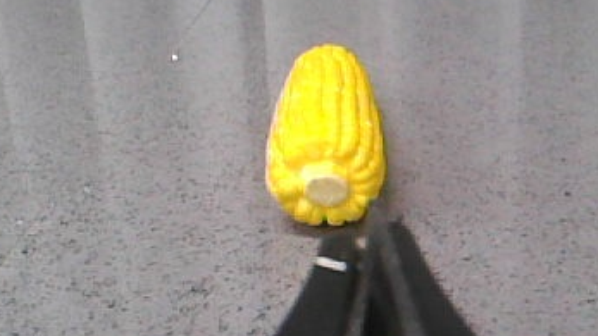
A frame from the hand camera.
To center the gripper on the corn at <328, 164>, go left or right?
Left.
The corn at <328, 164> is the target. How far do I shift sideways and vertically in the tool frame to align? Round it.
2 cm left and 9 cm down.
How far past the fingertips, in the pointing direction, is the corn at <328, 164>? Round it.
~21 cm.
